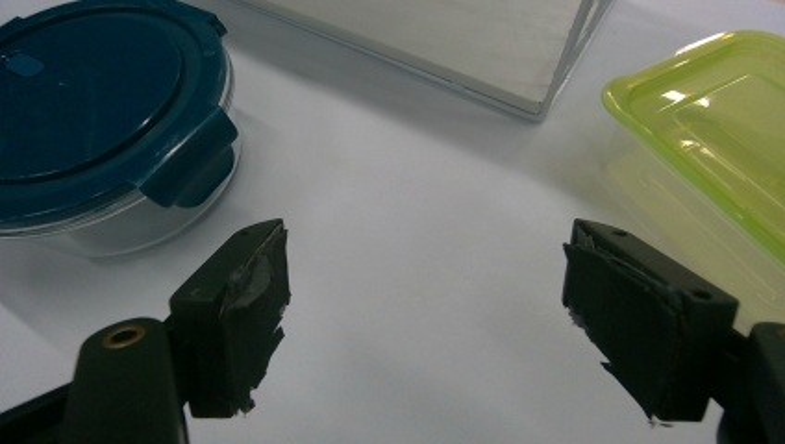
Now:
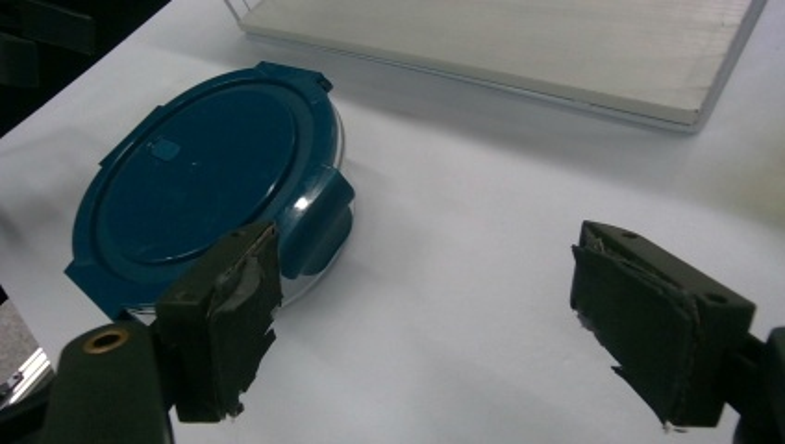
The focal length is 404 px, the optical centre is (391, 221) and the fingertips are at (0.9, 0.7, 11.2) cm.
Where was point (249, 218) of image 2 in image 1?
[123, 144]
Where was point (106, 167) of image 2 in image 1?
out of view
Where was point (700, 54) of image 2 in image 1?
[549, 59]
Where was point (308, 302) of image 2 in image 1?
[186, 241]
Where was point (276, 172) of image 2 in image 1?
[156, 104]
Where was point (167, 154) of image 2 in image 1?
[27, 70]
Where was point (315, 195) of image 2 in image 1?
[196, 129]
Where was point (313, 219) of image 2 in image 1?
[191, 152]
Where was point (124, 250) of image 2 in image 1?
out of view
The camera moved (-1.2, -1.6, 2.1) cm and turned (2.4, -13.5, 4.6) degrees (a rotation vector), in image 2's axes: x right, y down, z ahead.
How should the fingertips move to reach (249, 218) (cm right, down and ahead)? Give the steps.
In image 1: (123, 144)
Lens distortion: small
Corrected for the turn = (123, 144) rotated by (-2.4, 13.5, -4.6) degrees = (241, 185)
Disparity in y = 185 - 218 = -33 px
Pixels from centre = 185 - 221 = -36 px
Depth = (focal length * move down - pixels from centre * move ahead) / disparity = (404 * (-1.6) - (-36) * 2.1) / (-33) = (-646.4 - (-75.6)) / (-33) = -570.8 / (-33) = 17.3 cm
Right of the camera = (x - centre x) * depth / focal length = (249 - 391) * 17.3 / 404 = -6.1 cm
Down from the camera = (y - centre y) * depth / focal length = (218 - 221) * 17.3 / 404 = -0.1 cm
Offset = (right, down, depth) - fingertips = (-6.1, -0.1, 17.3) - (0.9, 0.7, 11.2) = (-7.0, -0.8, 6.1) cm
Would the fingertips close on that exact spot? no
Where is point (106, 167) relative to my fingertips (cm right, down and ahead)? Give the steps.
In image 1: out of view, so can't triangulate
Depth by eye ≈ 22.2 cm
Right of the camera ≈ -15.9 cm
Down from the camera ≈ -3.0 cm
Offset = (right, down, depth) - fingertips = (-15.9, -3.0, 22.2) - (0.9, 0.7, 11.2) = (-16.8, -3.7, 11.0) cm
Would the fingertips close on that exact spot? no
